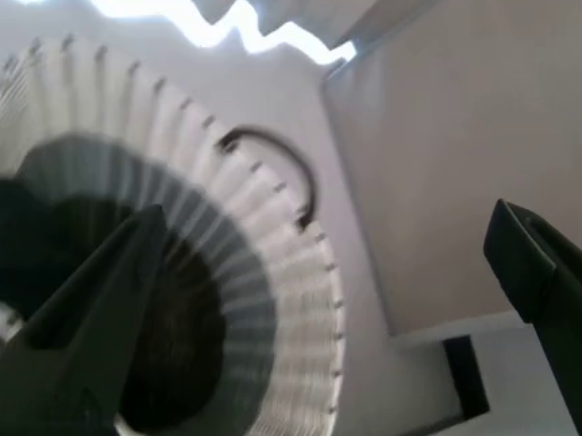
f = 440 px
In this image, the depth of pixel (350, 57) is roughly 49.3 in.
From where the picture was taken, pixel (149, 186) is about 25.7 in away.
Of pixel (181, 366) and pixel (513, 335), the one with the larger depth is pixel (513, 335).
